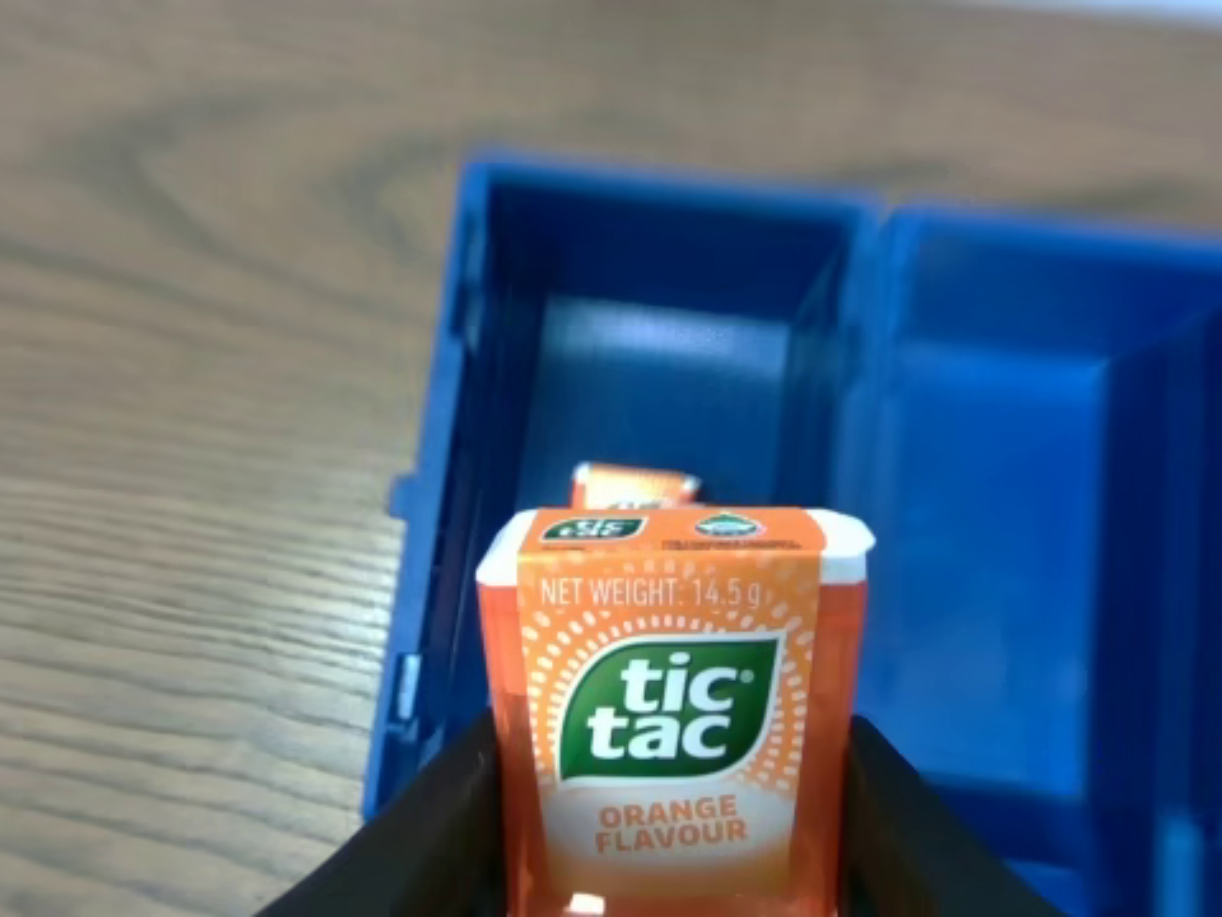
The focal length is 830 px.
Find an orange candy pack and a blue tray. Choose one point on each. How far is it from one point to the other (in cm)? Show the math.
Orange candy pack: at (670, 615), depth ≈ 7.3 cm
Blue tray: at (1141, 429), depth ≈ 25.1 cm
Gap across the image ≈ 14.9 cm
Depth gap = 25.1 − 7.3 = 17.8 cm
Straight-line distance = √(gap across the image² + depth gap²) = √(14.9² + 17.8²) = 23.2 cm
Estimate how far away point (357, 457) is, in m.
0.276
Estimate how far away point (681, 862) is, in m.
0.081
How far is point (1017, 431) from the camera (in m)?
0.276
